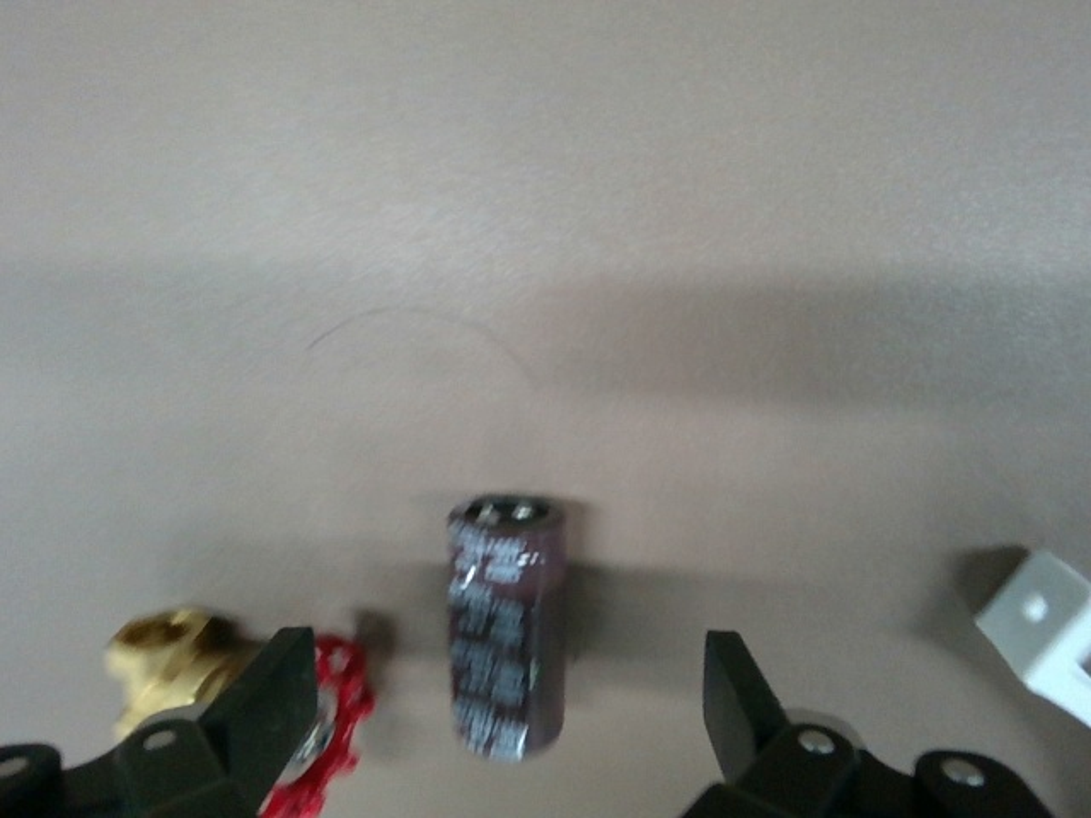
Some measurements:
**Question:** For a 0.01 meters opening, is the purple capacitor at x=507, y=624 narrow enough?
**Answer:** no

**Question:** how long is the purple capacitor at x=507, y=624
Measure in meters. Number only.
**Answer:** 0.067

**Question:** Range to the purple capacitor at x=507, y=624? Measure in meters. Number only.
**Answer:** 0.158

